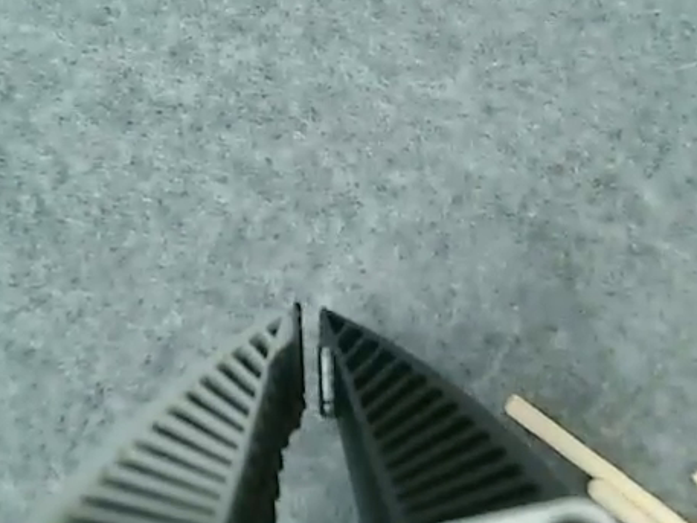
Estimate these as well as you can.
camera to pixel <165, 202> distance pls 174 mm
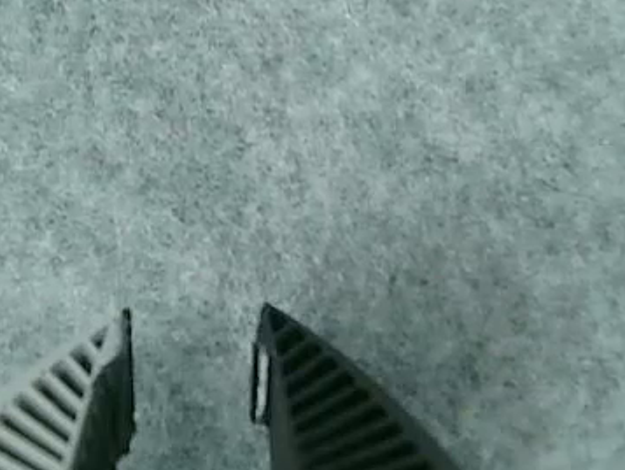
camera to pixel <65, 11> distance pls 154 mm
